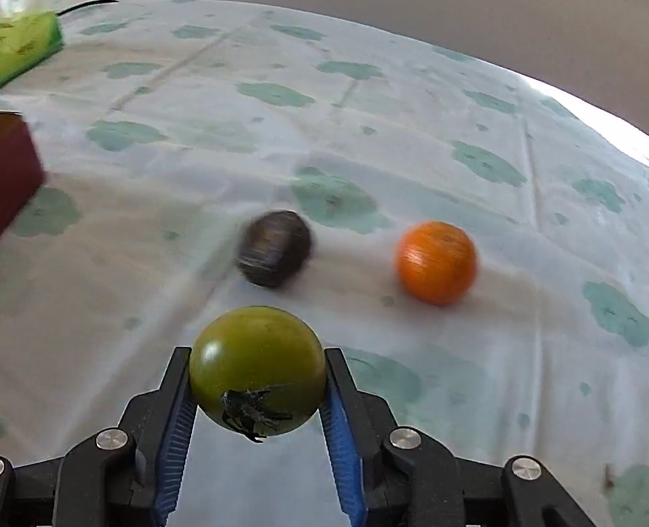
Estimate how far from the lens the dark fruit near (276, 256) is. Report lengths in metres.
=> Approximately 0.185 meters
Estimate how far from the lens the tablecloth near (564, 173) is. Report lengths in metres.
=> Approximately 0.321 meters
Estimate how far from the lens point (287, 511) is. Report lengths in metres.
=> Approximately 0.136 meters
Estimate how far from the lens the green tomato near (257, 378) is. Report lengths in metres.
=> Approximately 0.094 meters
